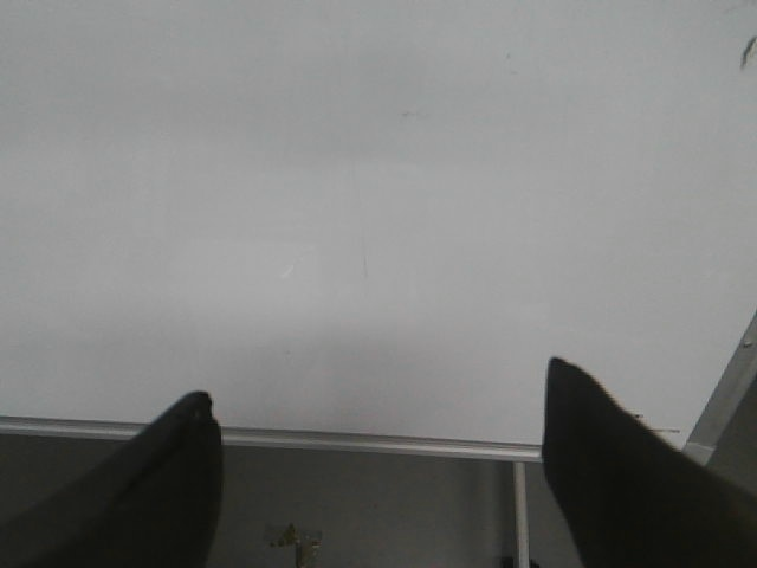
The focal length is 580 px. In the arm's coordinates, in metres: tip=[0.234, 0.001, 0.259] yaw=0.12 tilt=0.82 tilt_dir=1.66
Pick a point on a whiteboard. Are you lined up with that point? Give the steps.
Whiteboard: at (337, 218)
Spot straight below the gripper: (370, 546)
Offset right in the picture ≈ -0.021 m
Offset up in the picture ≈ 0.147 m
Picture right, in the arm's axes = (cos(yaw), sin(yaw)) = (cos(0.12), sin(0.12)) = (0.993, 0.120)
Picture up, in the arm's axes = (-sin(yaw), cos(yaw)) = (-0.120, 0.993)
Move = offset right × picture right + offset up × picture up = -0.021 × (0.993, 0.120) + 0.147 × (-0.120, 0.993) = (-0.038, 0.143) m
New position = tip + move = (0.234, 0.001) + (-0.038, 0.143) = (0.196, 0.144) m
Length of the move = √((-0.038)² + 0.143²) = 0.148 m
Lined up (within 0.02 m)? 0.148 ≥ 0.02, so no
